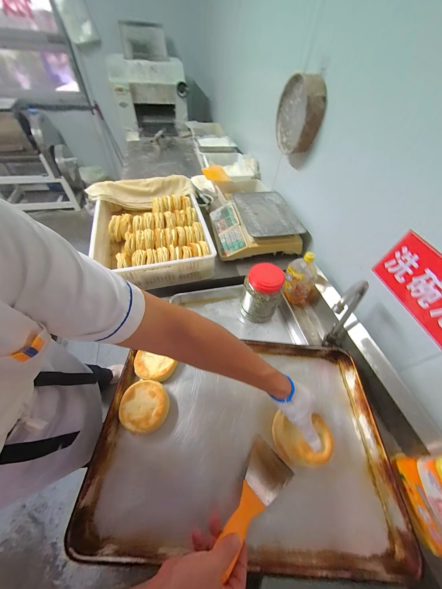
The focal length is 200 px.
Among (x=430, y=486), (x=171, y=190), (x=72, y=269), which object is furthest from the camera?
(x=171, y=190)

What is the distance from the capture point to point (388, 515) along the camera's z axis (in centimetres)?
40.2

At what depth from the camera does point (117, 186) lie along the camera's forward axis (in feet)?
3.392

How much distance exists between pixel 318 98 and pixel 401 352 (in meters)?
0.921

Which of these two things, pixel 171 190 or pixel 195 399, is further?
pixel 171 190

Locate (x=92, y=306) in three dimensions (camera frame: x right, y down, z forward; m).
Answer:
(-0.144, 0.014, 0.228)

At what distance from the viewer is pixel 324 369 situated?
580 millimetres

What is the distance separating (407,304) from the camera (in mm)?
530

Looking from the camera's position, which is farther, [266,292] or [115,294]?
[266,292]

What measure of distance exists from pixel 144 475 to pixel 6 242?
1.617ft

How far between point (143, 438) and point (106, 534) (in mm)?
148

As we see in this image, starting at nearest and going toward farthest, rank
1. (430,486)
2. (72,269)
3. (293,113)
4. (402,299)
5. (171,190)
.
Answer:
(72,269), (430,486), (402,299), (293,113), (171,190)

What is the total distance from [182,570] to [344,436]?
423 millimetres

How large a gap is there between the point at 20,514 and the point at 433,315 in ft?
6.078

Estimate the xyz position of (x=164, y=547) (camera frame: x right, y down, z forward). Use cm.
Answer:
(-9.9, 44.2, 35.4)

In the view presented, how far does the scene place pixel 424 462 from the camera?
406 millimetres

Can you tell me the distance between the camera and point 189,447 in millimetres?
461

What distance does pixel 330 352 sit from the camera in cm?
58.7

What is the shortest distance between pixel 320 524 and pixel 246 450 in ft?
0.584

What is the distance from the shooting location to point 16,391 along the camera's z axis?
26.9 centimetres

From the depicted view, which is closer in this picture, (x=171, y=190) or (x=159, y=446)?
(x=159, y=446)

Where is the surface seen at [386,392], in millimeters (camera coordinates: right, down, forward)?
(444, 263, 543)

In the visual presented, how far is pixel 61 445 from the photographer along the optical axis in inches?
19.61
